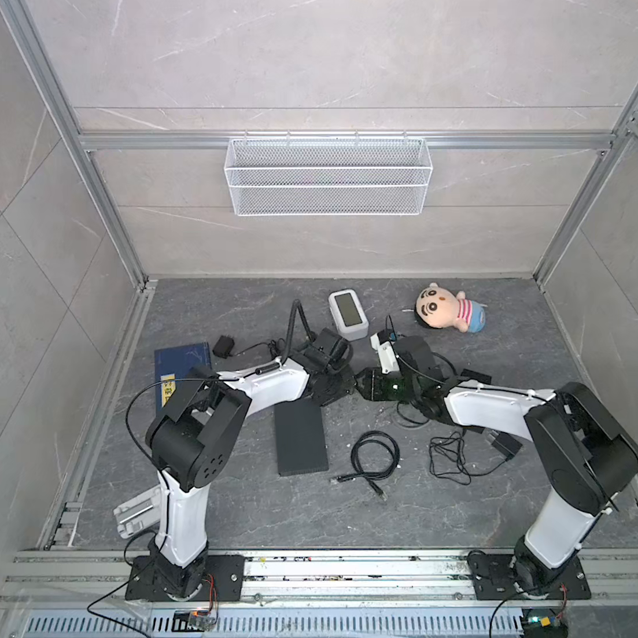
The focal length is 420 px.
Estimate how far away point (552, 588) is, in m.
0.688
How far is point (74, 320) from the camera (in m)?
0.964
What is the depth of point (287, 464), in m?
0.868
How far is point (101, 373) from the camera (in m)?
1.085
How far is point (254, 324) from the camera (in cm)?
112.7
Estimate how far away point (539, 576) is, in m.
0.656
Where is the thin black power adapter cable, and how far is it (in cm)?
(447, 454), 89.7 cm
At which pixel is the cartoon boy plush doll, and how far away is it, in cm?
(435, 306), 105.3 cm
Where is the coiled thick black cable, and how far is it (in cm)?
(369, 435), 92.1 cm
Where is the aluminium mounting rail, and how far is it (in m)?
(301, 579), 0.760 m
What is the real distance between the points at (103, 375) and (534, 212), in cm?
120.0
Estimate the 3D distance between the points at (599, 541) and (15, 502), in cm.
108.8
